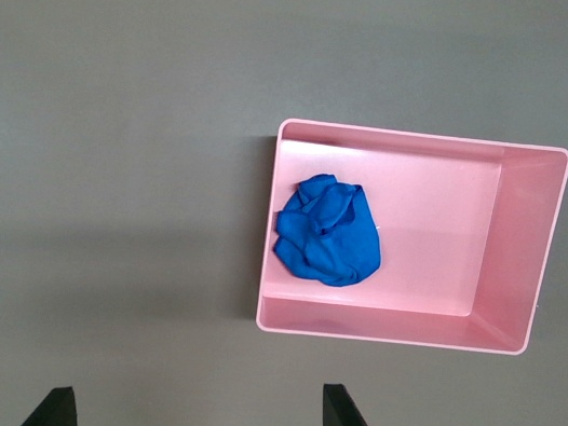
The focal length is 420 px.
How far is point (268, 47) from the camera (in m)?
0.530
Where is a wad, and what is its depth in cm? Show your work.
Pixel: (326, 243)
Edge pixels: (324, 283), (335, 177)
Size in the image = √((335 − 324)² + (283 − 177)²) = 107 px
Physical size ≈ 14.2 cm
Distance from the camera = focal length × physical size ÷ size in the image = 420 × 14.2 ÷ 107 = 55.7 cm
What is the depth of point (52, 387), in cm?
61.2
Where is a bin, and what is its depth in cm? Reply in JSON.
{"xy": [527, 251], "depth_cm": 49.4}
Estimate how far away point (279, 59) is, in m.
0.532
